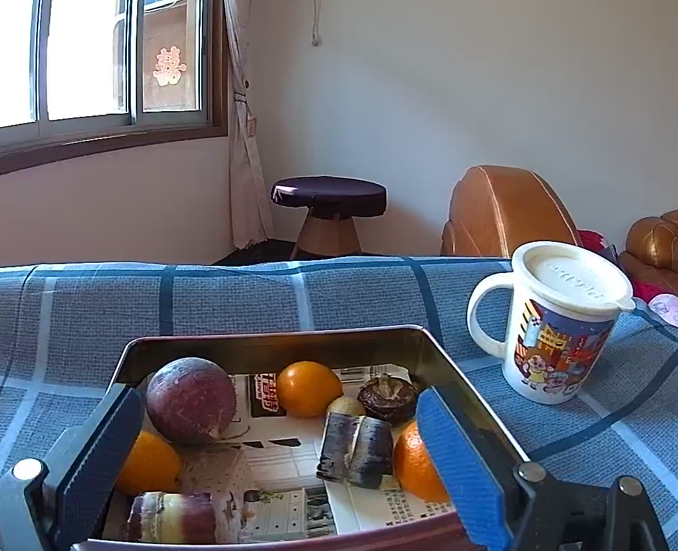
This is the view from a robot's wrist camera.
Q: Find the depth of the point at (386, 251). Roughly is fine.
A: 253 cm
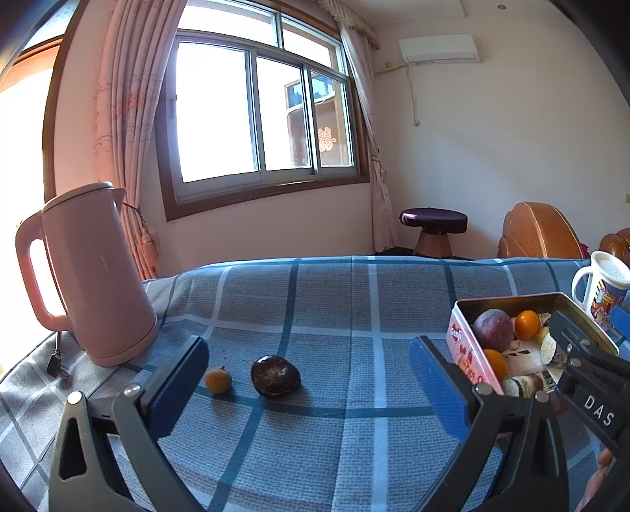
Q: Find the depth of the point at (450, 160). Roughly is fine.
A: 185 cm
